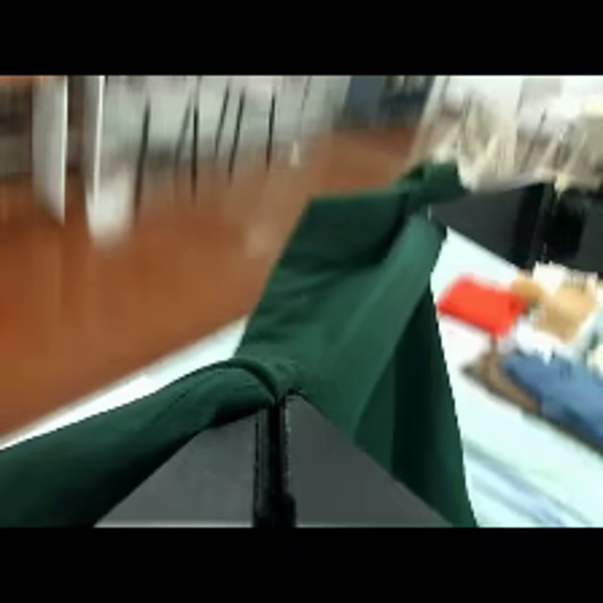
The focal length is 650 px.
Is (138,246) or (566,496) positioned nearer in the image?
(566,496)

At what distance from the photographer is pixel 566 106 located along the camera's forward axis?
4.046m

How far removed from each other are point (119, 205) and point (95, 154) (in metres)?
0.367

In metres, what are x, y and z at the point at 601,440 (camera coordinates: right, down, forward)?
(0.584, 0.234, 1.179)

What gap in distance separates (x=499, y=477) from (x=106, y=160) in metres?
2.147

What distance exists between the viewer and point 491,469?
1.048 metres

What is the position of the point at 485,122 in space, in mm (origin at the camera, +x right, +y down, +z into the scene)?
(1164, -1079, 3675)

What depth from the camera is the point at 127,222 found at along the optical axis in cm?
292.4

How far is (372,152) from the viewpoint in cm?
451.0

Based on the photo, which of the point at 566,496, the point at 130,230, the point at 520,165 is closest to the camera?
the point at 566,496

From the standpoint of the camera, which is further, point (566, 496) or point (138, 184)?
point (138, 184)

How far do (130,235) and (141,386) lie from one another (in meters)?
1.892

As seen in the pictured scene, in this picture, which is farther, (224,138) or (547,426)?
(224,138)

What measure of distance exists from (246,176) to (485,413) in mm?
2748

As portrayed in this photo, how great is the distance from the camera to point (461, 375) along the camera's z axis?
1.271 metres

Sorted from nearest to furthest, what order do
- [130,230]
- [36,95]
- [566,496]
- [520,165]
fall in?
[566,496] < [36,95] < [130,230] < [520,165]

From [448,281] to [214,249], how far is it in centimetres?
149.1

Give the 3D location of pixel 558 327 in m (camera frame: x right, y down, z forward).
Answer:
(0.657, 0.036, 1.531)

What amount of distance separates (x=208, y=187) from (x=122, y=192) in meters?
0.623

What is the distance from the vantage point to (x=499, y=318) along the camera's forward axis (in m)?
1.485

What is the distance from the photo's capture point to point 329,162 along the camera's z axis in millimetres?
4152

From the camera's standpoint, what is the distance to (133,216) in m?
2.981

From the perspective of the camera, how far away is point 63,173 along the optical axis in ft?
7.892
